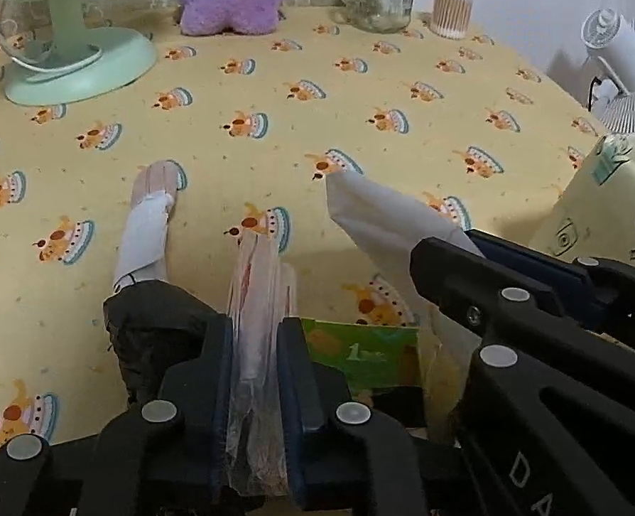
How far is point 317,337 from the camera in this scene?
17.3 centimetres

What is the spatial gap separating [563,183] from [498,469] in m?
0.316

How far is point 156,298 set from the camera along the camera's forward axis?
0.528 ft

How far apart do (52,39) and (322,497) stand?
47.9 centimetres

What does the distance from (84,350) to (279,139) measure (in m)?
0.204

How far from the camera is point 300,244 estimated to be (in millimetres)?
244

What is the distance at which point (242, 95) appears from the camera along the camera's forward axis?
358 millimetres

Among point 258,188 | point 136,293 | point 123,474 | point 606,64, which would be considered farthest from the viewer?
point 606,64

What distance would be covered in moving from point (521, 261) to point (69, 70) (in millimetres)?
403

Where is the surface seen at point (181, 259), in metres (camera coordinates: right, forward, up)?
(-0.073, 0.228, -0.001)

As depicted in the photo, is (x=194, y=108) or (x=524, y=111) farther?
(x=524, y=111)

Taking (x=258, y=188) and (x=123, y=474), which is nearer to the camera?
(x=123, y=474)

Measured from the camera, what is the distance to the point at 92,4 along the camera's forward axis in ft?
1.537

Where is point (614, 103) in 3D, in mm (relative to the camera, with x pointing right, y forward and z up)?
(577, 653, 266)

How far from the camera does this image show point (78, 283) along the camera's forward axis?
8.19 inches

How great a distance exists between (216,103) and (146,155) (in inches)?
3.47

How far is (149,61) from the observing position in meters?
0.393

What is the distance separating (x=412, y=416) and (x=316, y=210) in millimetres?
144

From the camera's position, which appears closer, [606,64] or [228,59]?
[228,59]

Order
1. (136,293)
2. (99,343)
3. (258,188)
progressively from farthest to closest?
1. (258,188)
2. (99,343)
3. (136,293)

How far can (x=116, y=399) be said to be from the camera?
170 mm

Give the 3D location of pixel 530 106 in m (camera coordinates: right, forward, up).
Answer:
(0.230, 0.402, 0.150)

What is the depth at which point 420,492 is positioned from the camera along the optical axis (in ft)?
0.197
